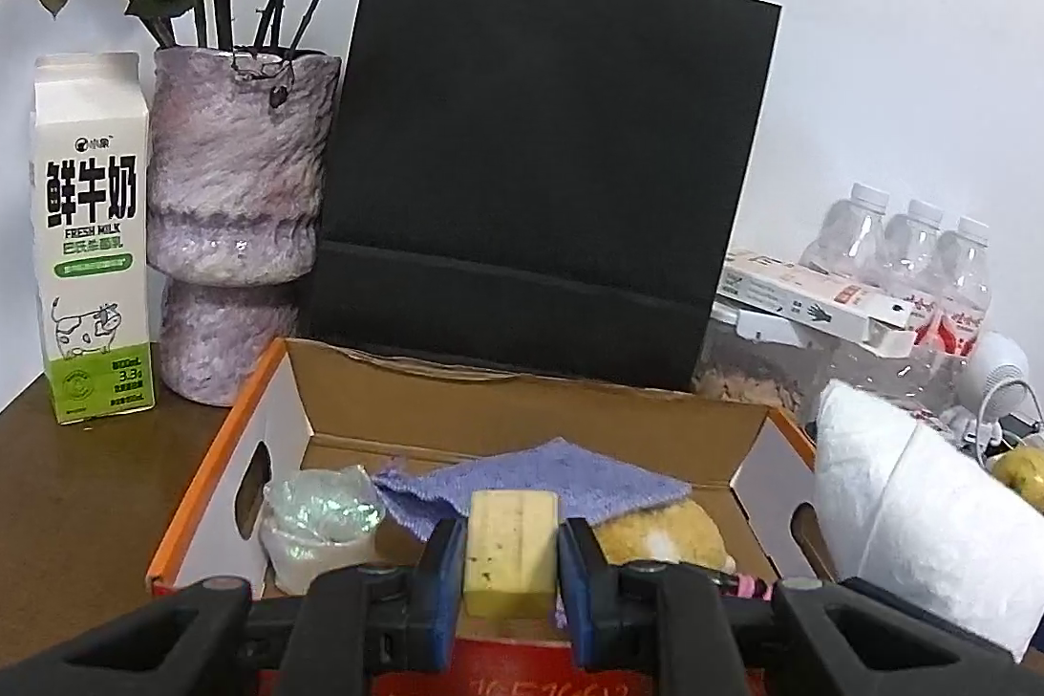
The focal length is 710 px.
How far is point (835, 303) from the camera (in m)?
0.435
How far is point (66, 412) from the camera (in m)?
0.396
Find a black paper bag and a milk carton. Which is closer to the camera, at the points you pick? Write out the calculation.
Black paper bag: at (545, 154), depth ≈ 41.1 cm
Milk carton: at (91, 240), depth ≈ 36.8 cm
Comparison: 36.8 < 41.1
Closer to the camera: milk carton
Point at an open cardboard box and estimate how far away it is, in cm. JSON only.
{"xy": [210, 479], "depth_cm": 27.6}
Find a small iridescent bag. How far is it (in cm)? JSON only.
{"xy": [318, 517], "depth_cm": 30.2}
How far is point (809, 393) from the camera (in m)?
0.504
